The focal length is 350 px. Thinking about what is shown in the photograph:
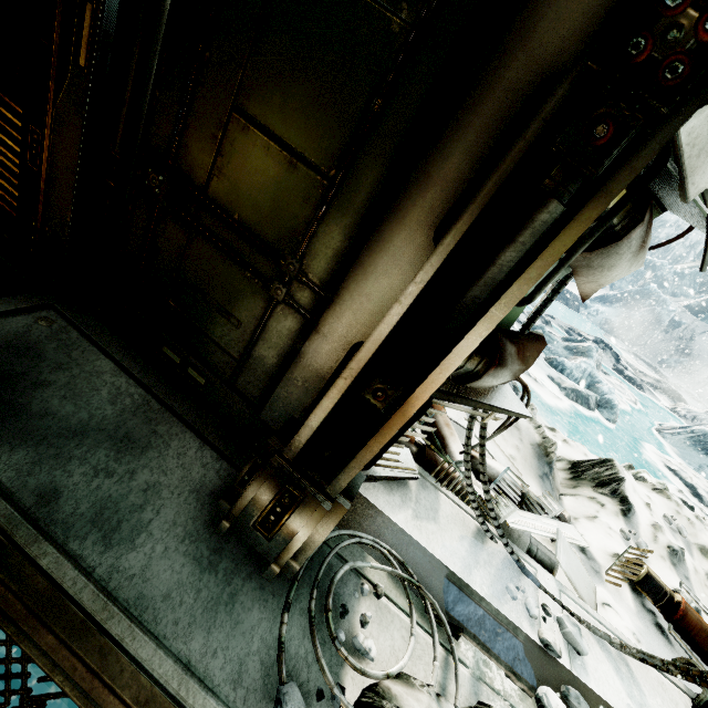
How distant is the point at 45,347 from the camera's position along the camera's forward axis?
1.77 metres

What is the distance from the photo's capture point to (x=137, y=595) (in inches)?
50.1

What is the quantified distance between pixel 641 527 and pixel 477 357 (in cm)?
429

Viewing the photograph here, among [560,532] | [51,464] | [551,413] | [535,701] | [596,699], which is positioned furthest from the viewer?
[551,413]

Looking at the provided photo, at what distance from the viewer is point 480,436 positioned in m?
2.28

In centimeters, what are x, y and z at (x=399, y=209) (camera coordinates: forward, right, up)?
(125, 16, 51)

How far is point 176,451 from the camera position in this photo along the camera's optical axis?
5.70 feet

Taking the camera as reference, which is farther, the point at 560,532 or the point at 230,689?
the point at 560,532

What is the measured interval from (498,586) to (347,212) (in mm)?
2353

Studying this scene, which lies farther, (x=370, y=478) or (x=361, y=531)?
(x=370, y=478)

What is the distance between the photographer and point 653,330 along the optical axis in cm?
3600

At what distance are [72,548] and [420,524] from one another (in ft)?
5.81

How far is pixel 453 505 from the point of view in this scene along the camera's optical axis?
2.54 metres

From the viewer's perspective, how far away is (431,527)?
89.6 inches

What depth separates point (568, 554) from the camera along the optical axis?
2730mm

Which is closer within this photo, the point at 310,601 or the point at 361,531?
the point at 310,601

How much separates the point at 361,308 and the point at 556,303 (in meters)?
36.0

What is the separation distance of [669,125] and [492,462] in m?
2.99

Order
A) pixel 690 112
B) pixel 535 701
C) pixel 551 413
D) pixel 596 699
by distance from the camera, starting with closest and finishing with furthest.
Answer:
pixel 690 112
pixel 535 701
pixel 596 699
pixel 551 413

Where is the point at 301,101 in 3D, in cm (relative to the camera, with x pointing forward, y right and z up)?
(128, -19, 91)

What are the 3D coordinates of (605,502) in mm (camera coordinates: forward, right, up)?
(4410, 3135, -1854)

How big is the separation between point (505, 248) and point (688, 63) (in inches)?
19.3

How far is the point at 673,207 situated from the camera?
1522 mm
